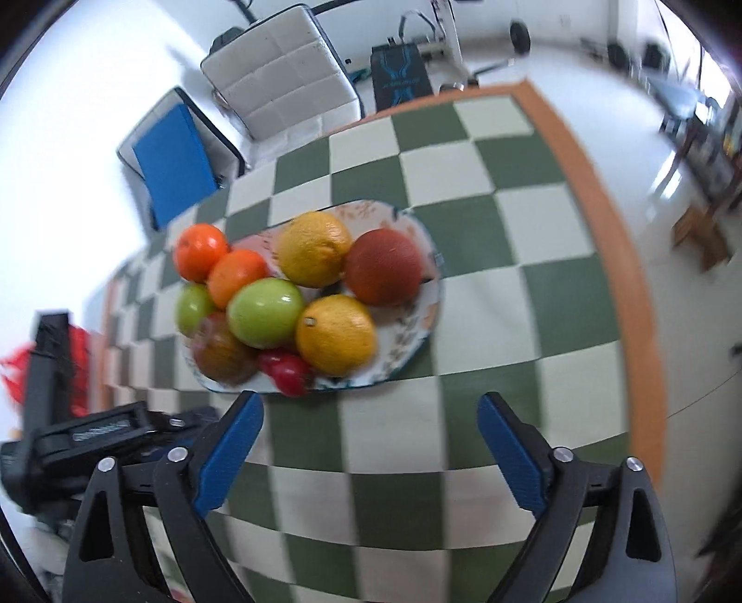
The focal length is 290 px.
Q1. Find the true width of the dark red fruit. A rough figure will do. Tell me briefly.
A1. The dark red fruit is roughly 2 in across.

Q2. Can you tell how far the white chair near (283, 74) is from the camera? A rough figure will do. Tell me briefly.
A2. The white chair near (283, 74) has a depth from the camera of 24 in.

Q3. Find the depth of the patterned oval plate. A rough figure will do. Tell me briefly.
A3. Along the camera's viewing axis, the patterned oval plate is 8 in out.

